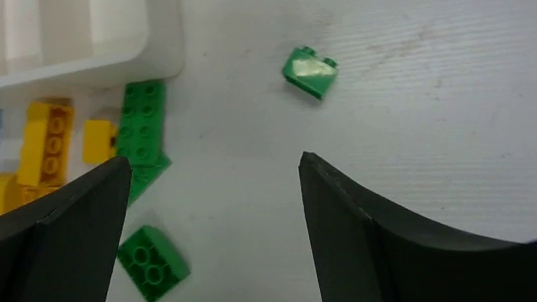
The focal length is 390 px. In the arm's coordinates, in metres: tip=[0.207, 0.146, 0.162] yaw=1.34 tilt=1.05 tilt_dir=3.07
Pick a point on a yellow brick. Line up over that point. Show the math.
Yellow brick: pixel (99, 132)
Spot straight below the gripper: (273, 168)
Error right in the image ≈ -0.120 m
Error up in the image ≈ 0.027 m
Image right, in the arm's axes = (cos(yaw), sin(yaw)) = (cos(1.34), sin(1.34)) = (0.229, 0.973)
Image up, in the arm's axes = (-sin(yaw), cos(yaw)) = (-0.973, 0.229)
Move = error right * image right + error up * image up = -0.120 * (0.229, 0.973) + 0.027 * (-0.973, 0.229) = (-0.054, -0.111) m
New position = tip + move = (0.207, 0.146) + (-0.054, -0.111) = (0.153, 0.035) m
Length of the move = sqrt((-0.054)^2 + (-0.111)^2) = 0.123 m
Lined up already (within 0.02 m)? 0.123 >= 0.02, so no
